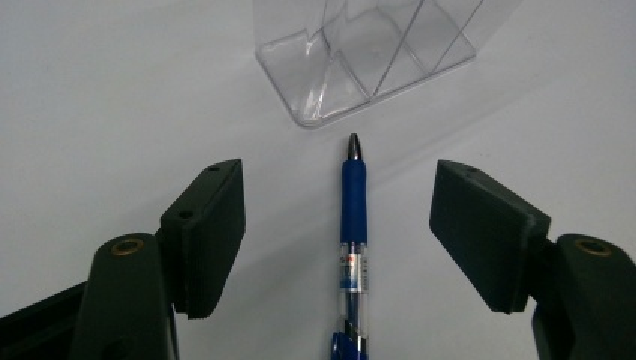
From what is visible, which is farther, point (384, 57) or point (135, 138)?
point (384, 57)

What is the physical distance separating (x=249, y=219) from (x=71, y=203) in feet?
0.25

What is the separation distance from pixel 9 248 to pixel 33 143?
4.8 centimetres

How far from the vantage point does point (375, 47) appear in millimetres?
192

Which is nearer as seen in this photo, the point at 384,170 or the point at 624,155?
the point at 384,170

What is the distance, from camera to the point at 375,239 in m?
0.15

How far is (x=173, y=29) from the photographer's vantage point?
180mm

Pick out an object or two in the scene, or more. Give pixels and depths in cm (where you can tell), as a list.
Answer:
- blue pen (353, 225): 14.3 cm
- clear plastic organiser (368, 51)

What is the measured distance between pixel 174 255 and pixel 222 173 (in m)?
0.03

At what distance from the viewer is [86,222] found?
5.43 inches

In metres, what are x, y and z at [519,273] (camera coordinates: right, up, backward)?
(0.045, -0.021, -0.073)

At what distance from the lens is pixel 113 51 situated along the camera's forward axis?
0.17 metres

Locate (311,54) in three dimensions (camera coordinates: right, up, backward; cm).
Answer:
(-0.4, 7.1, -18.5)

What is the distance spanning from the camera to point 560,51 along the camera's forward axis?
0.685 ft

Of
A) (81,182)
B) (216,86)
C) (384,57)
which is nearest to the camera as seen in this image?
(81,182)

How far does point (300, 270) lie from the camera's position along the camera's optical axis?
0.14 metres

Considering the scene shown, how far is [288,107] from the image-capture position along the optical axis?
0.17 m

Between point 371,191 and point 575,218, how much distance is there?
111 millimetres
